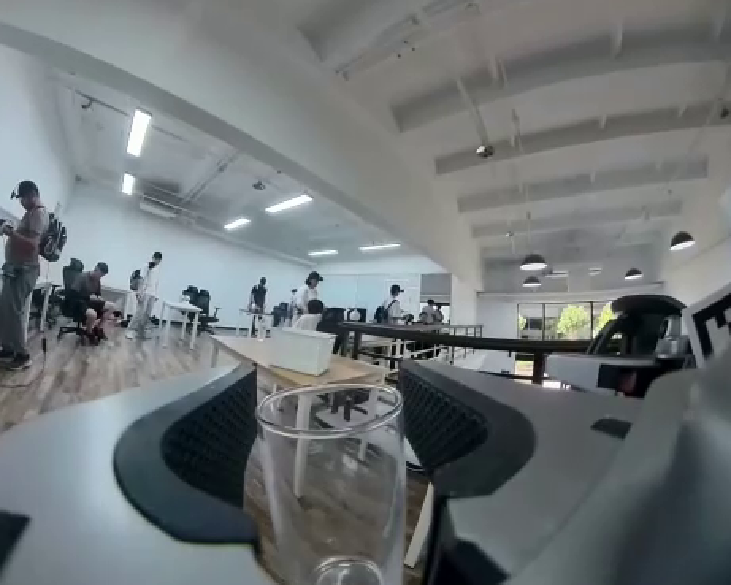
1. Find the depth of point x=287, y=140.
1465 mm.
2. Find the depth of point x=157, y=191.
4204 mm.
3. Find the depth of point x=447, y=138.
3216 mm.
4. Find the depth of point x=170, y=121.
2231 mm.
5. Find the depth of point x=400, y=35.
1358 mm.
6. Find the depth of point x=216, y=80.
942 mm.
